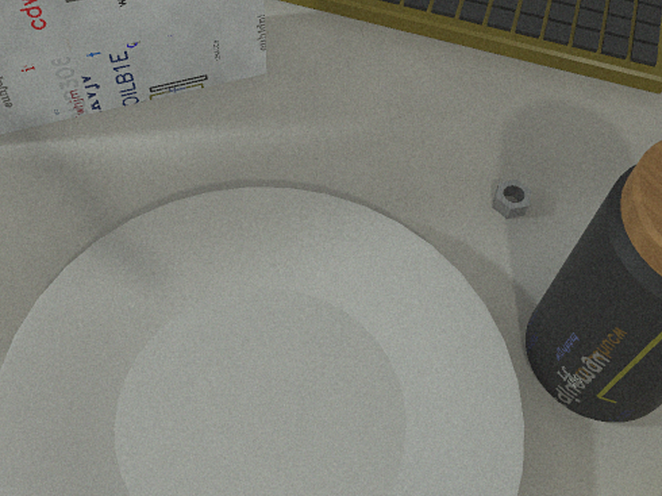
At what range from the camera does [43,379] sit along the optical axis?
0.347 metres

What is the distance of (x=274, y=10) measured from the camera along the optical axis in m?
0.514

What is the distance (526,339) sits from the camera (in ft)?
1.253

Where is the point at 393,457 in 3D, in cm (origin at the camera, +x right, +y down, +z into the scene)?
(3.0, 10.0, 34.9)

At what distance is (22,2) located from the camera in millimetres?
379

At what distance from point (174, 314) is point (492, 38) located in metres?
0.277

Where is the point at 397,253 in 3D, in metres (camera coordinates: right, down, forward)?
(0.035, 0.003, 0.392)

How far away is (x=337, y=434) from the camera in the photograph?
0.353 meters

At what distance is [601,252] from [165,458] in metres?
0.215

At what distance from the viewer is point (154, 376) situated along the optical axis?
36.4 centimetres

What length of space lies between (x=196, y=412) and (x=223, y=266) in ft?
0.264

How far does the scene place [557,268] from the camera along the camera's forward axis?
41.5cm

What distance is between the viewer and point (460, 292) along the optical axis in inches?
14.86
